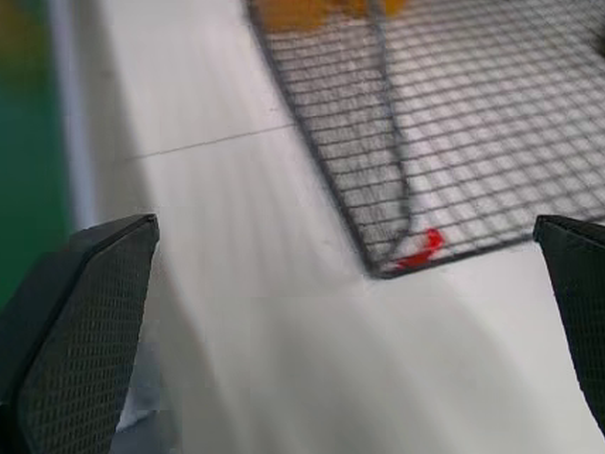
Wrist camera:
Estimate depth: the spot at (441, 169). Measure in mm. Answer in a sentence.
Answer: In camera coordinates, the spot at (441, 169) has a depth of 309 millimeters.
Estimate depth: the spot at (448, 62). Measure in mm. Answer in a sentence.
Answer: In camera coordinates, the spot at (448, 62) has a depth of 373 millimeters.
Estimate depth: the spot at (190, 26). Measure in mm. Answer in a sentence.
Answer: In camera coordinates, the spot at (190, 26) has a depth of 408 millimeters.
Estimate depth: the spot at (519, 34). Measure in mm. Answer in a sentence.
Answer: In camera coordinates, the spot at (519, 34) has a depth of 393 millimeters.
